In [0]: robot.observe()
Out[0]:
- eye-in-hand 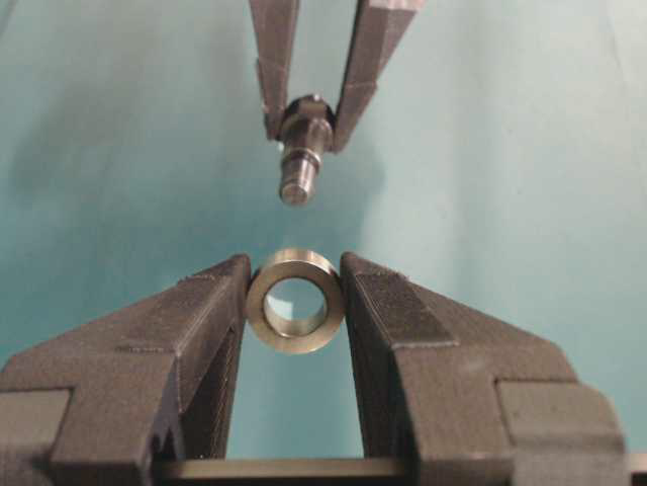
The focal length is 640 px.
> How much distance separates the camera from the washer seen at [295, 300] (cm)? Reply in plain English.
Measured from the camera, the washer seen at [295, 300] is 26.6 centimeters away.
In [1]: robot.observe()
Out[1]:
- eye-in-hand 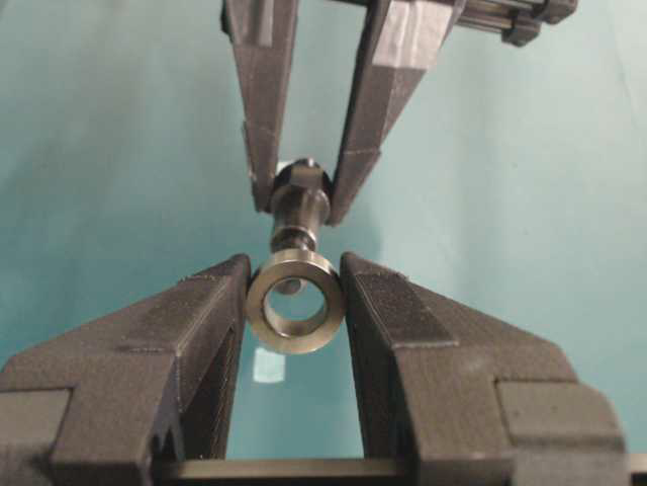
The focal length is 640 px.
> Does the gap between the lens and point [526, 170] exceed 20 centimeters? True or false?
true
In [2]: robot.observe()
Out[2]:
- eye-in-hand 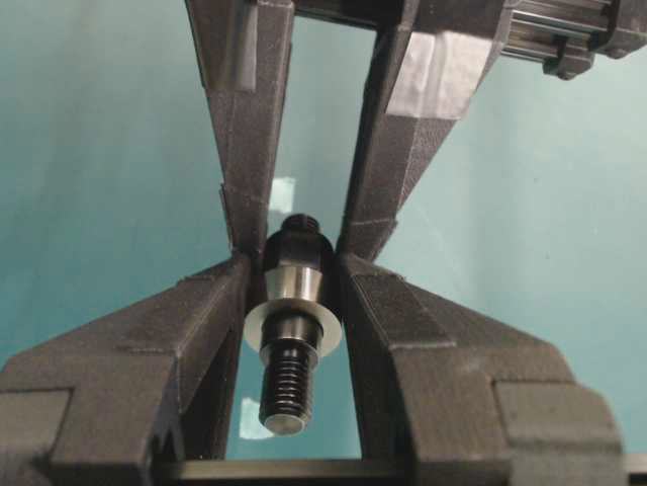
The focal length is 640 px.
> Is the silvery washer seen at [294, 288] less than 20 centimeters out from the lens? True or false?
true
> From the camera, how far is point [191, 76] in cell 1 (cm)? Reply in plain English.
Point [191, 76] in cell 1 appears at a camera distance of 27.8 centimeters.
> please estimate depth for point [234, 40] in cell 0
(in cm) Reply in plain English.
The range from the camera to point [234, 40] in cell 0 is 30.2 centimeters.
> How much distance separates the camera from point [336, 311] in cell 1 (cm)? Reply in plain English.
The z-distance from the camera to point [336, 311] in cell 1 is 15.2 centimeters.
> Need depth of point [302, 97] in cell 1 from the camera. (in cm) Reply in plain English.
Measured from the camera, point [302, 97] in cell 1 is 28.1 centimeters away.
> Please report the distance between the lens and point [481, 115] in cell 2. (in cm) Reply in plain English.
The z-distance from the camera to point [481, 115] in cell 2 is 26.8 centimeters.
